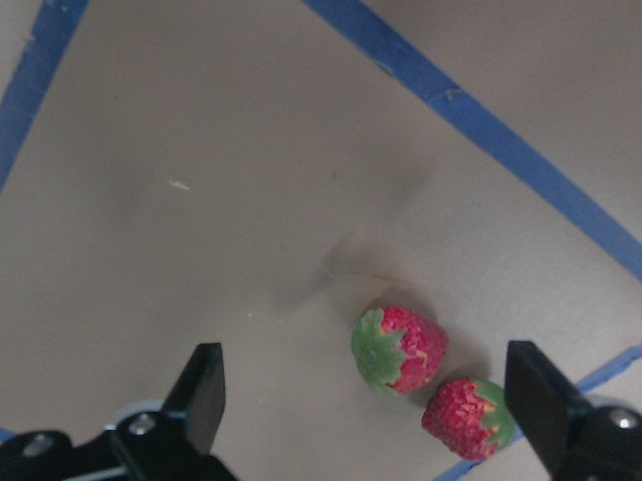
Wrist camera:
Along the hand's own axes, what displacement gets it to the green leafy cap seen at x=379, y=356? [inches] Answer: 0.2 inches right; 0.1 inches down; 0.1 inches forward
